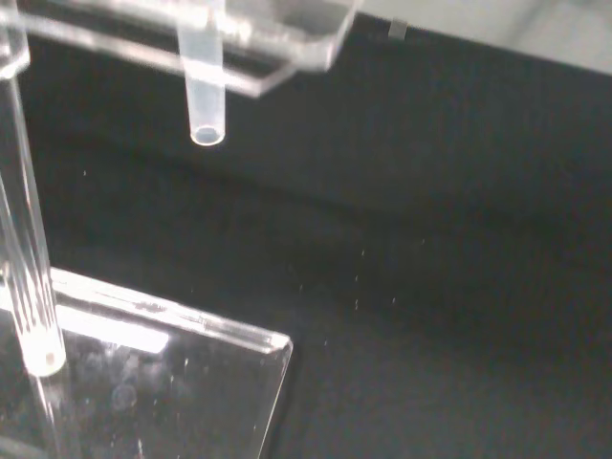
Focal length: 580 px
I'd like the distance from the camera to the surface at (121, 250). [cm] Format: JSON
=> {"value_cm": 31.8}
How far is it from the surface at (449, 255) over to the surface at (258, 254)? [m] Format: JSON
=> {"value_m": 0.119}
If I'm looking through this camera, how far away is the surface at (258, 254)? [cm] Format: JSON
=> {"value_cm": 33.3}
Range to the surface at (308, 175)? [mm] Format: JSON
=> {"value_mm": 399}
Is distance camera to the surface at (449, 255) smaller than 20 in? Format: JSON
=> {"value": true}
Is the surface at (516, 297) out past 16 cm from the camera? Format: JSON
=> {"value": true}
